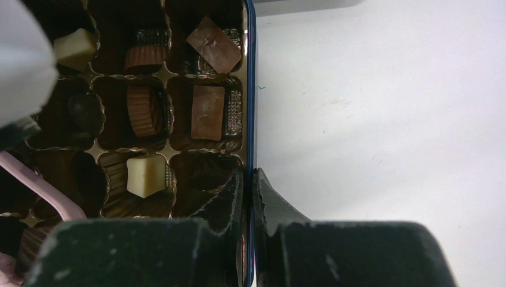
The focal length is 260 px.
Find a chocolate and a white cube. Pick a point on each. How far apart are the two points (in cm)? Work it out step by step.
Chocolate: pixel (207, 39), depth ≈ 18.1 cm
White cube: pixel (144, 165), depth ≈ 19.1 cm
Difference in the image plane ≈ 10.2 cm
Depth difference = 19.1 − 18.1 = 1.0 cm
Total distance = √(difference in the image plane² + depth difference²) = √(10.2² + 1.0²) = 10.2 cm
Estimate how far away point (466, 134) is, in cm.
31.4
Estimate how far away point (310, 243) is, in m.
0.032
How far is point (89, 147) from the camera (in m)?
0.184
